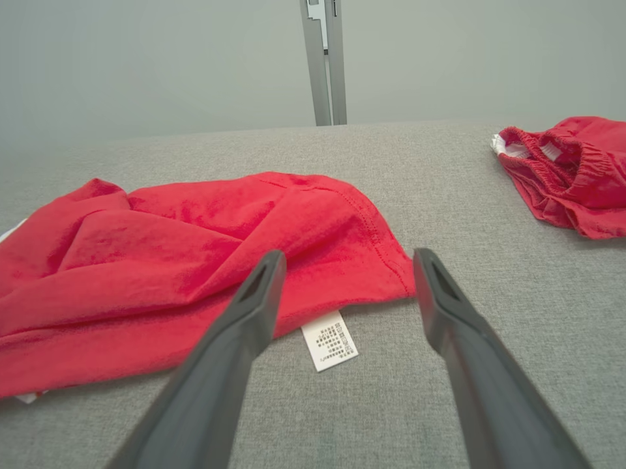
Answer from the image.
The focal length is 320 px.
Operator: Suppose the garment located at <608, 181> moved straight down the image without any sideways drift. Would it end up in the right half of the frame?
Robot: Yes.
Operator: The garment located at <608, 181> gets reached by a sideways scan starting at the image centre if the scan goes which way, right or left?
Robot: Right.
